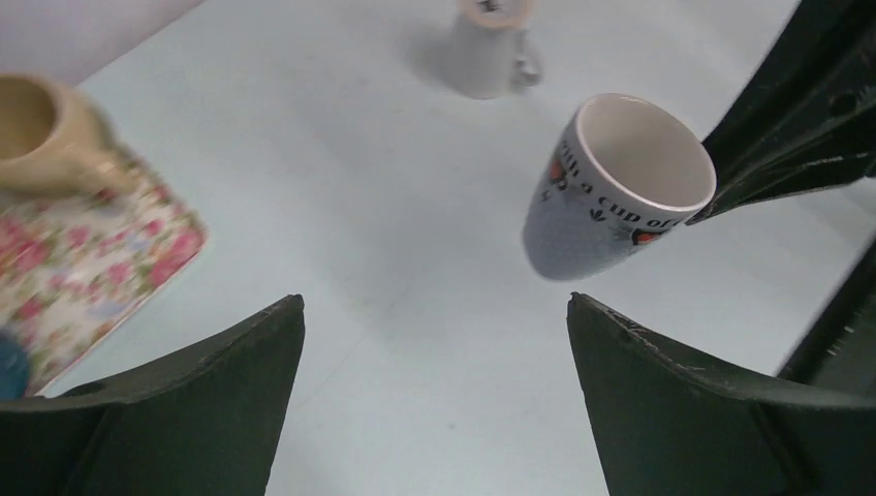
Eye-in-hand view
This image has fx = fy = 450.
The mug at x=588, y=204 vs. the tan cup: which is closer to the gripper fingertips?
mug
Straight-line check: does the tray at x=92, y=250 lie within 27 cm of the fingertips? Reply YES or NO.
NO
